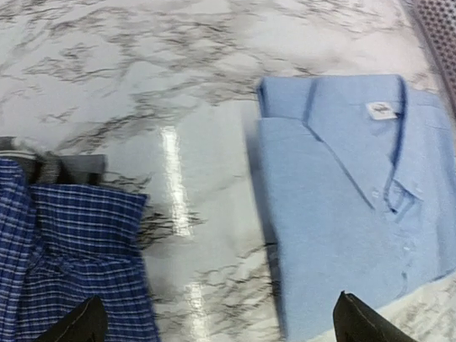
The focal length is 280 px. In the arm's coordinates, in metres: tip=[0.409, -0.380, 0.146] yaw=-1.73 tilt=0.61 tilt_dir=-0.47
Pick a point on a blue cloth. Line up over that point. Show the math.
Blue cloth: at (365, 198)
Going straight down, the gripper lands at: (186, 257)
Offset right in the picture ≈ 0.153 m
Offset up in the picture ≈ 0.045 m
Picture right, in the arm's axes = (cos(yaw), sin(yaw)) = (cos(-1.73), sin(-1.73)) = (-0.159, -0.987)
Picture up, in the arm's axes = (-sin(yaw), cos(yaw)) = (0.987, -0.159)
Move = offset right · picture right + offset up · picture up = 0.153 · (-0.159, -0.987) + 0.045 · (0.987, -0.159) = (0.020, -0.158) m
Goal = tip + move = (0.409, -0.380) + (0.020, -0.158) = (0.429, -0.538) m
Distance to move = √(0.020² + (-0.158)²) = 0.159 m
Lined up before moving (within 0.02 m)? 0.159 ≥ 0.02, so no
